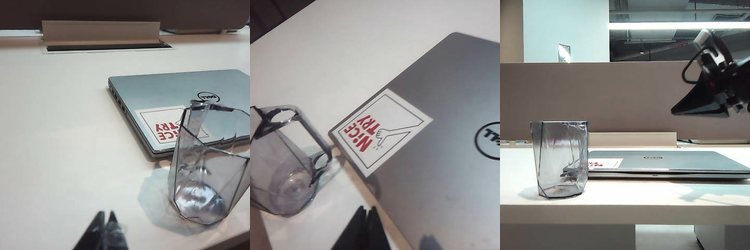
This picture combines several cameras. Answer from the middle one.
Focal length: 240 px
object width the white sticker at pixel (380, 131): 92 mm
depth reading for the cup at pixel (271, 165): 227 mm
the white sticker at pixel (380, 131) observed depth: 271 mm
